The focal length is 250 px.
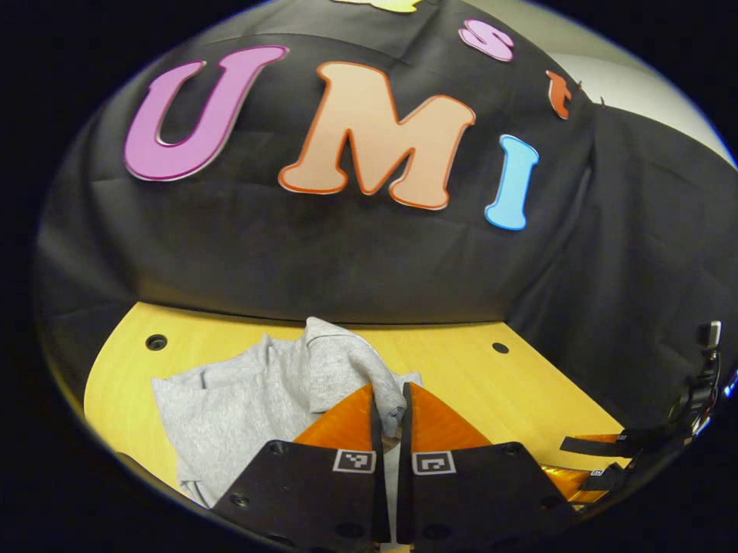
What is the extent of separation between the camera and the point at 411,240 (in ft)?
1.494

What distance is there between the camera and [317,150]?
1.098ft

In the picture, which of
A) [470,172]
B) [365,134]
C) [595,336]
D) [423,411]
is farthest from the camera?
[595,336]

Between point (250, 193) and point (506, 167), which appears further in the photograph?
point (506, 167)

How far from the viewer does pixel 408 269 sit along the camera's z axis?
0.480m

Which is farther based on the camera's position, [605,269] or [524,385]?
[605,269]

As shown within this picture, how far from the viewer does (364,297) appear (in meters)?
0.490

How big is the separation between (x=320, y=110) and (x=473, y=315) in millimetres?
612

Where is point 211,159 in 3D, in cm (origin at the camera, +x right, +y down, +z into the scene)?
(-26.1, -21.2, 29.2)

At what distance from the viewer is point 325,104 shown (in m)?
0.292

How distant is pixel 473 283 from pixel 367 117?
44.9cm

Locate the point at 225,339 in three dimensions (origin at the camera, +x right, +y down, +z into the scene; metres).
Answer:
(-0.289, 0.137, 0.416)

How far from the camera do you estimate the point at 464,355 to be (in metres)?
0.511

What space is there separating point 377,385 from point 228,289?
40.8 centimetres

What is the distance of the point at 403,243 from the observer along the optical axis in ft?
1.492

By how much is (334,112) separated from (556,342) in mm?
859

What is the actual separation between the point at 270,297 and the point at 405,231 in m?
0.293

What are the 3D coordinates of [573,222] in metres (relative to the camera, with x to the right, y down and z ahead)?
(0.566, -0.181, 0.497)

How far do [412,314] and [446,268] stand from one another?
13.9cm

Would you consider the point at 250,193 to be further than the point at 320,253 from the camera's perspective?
No

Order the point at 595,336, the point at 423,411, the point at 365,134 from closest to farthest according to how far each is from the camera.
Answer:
the point at 423,411, the point at 365,134, the point at 595,336

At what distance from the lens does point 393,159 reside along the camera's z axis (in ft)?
1.212

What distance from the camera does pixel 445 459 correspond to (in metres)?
0.057
